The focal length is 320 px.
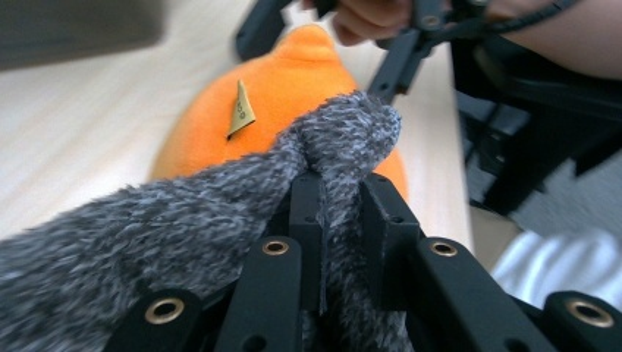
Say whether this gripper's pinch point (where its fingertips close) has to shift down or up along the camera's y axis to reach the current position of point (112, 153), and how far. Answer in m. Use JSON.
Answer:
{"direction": "up", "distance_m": 0.023}

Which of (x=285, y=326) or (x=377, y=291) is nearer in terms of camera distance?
(x=285, y=326)

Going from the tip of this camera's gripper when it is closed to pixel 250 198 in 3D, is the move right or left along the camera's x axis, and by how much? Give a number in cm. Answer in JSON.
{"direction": "left", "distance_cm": 2.8}

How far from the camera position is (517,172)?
44.5 cm

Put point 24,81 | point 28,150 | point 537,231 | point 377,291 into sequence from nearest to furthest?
1. point 377,291
2. point 28,150
3. point 24,81
4. point 537,231

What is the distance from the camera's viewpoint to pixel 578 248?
1.061 ft

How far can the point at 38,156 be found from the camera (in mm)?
197

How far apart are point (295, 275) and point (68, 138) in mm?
220

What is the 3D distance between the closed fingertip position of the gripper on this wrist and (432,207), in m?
0.159

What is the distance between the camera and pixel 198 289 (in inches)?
3.41

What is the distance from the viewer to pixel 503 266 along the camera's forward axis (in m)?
0.351

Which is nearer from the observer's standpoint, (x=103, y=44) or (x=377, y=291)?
(x=377, y=291)

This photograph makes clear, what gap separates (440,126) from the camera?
31.1cm

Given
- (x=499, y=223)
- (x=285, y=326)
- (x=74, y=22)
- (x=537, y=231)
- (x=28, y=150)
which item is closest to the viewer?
(x=285, y=326)

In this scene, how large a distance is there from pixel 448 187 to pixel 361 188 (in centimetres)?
19.3

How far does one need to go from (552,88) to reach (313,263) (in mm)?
338

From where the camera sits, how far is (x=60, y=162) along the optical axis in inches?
7.78

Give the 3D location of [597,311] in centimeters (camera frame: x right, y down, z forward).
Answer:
(4.9, 2.3, 5.5)

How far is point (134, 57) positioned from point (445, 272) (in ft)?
0.969

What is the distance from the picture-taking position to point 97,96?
0.235m

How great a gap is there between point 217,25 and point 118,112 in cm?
15.0

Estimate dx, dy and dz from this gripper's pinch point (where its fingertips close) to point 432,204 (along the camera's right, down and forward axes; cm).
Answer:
(8.5, 1.5, 13.5)

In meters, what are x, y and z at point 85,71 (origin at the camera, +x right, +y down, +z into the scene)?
(-0.176, -0.082, 0.247)

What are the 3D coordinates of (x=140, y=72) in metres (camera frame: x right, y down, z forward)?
(-0.140, -0.085, 0.259)

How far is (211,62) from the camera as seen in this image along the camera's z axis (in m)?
0.288

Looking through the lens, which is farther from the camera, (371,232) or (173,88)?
(173,88)

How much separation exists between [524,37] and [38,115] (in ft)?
1.297
